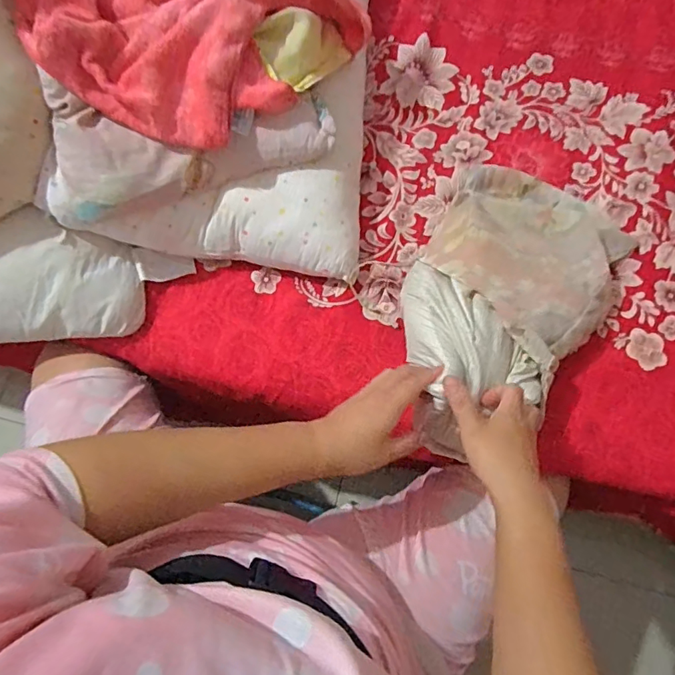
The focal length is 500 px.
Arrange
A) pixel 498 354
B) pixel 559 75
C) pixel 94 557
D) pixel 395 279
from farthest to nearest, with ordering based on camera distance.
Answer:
pixel 559 75, pixel 395 279, pixel 498 354, pixel 94 557

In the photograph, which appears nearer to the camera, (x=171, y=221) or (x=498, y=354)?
(x=498, y=354)

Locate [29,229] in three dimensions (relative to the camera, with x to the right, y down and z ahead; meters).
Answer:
(-0.370, -0.130, 0.597)

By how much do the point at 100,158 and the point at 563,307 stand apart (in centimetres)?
55.7

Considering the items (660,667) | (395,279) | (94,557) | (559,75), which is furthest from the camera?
(660,667)

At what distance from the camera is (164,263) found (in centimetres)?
67.1

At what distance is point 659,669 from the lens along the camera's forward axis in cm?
95.7

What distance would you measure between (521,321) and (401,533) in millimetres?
275

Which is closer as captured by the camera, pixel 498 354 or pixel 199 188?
pixel 498 354

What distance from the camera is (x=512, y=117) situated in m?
0.754

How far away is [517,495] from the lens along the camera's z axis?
0.426 m

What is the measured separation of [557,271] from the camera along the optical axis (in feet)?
1.946

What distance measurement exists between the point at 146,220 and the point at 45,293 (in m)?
0.148

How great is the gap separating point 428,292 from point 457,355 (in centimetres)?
8.5

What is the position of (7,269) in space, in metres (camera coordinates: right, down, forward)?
(-0.387, -0.079, 0.584)

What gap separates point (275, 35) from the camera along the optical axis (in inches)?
22.72

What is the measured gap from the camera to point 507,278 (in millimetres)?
582

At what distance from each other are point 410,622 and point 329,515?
0.153 metres

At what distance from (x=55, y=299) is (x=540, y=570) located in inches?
23.25

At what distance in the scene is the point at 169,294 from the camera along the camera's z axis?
676 mm

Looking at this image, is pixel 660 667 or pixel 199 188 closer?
pixel 199 188

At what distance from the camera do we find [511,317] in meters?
0.566

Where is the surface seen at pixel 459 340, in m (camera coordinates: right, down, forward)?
(0.131, 0.003, 0.533)
